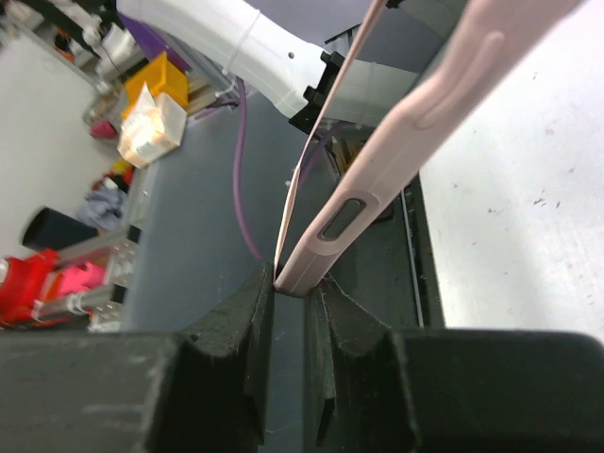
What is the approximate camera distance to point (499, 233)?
366mm

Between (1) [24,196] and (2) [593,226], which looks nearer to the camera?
(2) [593,226]

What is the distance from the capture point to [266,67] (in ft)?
1.18

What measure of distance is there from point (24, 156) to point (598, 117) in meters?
2.62

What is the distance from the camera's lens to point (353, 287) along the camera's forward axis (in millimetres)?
428

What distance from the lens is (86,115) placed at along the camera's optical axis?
2530 mm

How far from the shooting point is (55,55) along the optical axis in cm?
244.2

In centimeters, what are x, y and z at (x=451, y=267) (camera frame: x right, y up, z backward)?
(15.4, -4.3, -37.7)

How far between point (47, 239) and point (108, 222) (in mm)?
409

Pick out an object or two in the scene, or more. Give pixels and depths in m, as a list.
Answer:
- case (415, 124): 0.072 m

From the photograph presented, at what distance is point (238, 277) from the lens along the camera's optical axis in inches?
20.97

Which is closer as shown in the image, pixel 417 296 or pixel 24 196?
pixel 417 296

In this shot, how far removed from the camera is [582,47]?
1.324 ft

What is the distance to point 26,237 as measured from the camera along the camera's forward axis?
1895 mm

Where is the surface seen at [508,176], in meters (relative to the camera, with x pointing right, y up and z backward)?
(0.218, 0.051, -0.386)

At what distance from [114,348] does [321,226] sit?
2.78 inches

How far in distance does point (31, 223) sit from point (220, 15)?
81.55 inches

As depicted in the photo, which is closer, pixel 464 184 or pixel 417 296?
pixel 417 296
